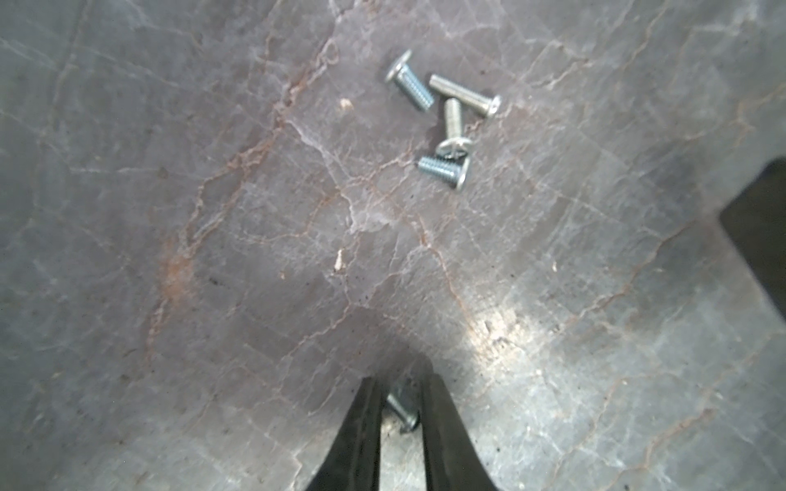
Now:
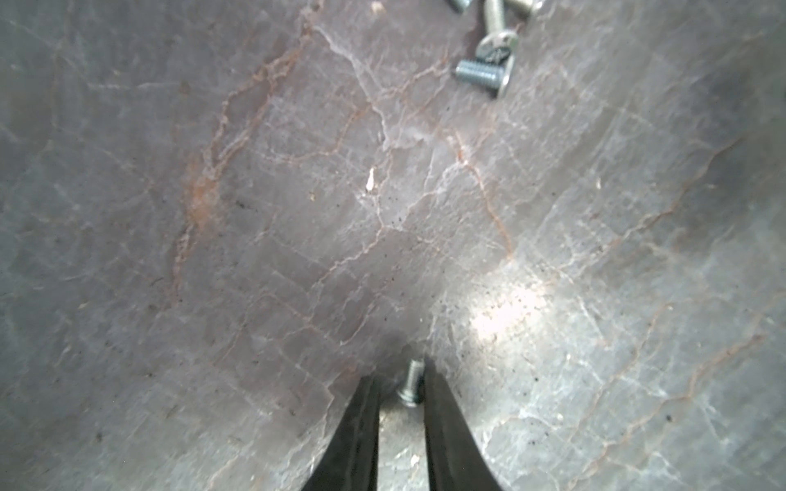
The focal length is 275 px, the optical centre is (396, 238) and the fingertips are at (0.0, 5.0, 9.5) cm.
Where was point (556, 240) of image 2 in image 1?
[515, 319]
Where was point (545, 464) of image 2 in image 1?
out of view
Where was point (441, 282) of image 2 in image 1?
[406, 357]
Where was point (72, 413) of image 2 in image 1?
[41, 479]
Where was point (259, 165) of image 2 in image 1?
[232, 245]
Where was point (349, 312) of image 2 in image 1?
[317, 384]
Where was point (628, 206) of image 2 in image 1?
[583, 288]
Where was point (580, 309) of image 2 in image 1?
[539, 383]
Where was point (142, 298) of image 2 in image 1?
[115, 368]
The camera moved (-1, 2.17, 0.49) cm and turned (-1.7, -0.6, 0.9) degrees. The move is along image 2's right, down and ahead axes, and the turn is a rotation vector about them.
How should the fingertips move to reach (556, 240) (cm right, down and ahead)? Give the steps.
Match in image 1: (515, 319)
Lens distortion: small, but non-square pixels can throw off triangulation
Depth by eye ≈ 9.0 cm
Right of the camera = (x - centre x) × depth / focal length = (556 - 396) × 9.0 / 275 = 5.2 cm
Down from the camera = (y - centre y) × depth / focal length = (240 - 238) × 9.0 / 275 = 0.1 cm
From the fingertips = (right, down, depth) - fingertips = (5.2, 0.1, 9.0) - (0.0, 5.0, 9.5) = (5.2, -4.9, -0.5) cm
Would the fingertips close on that exact spot? no
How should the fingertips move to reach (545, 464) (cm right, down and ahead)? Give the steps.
Match in image 1: out of view, so can't triangulate
Depth by eye ≈ 10.0 cm
Right of the camera ≈ 5.4 cm
Down from the camera ≈ 7.7 cm
From the fingertips = (right, down, depth) - fingertips = (5.4, 7.7, 10.0) - (0.0, 5.0, 9.5) = (5.4, 2.7, 0.5) cm
Would the fingertips close on that exact spot? no
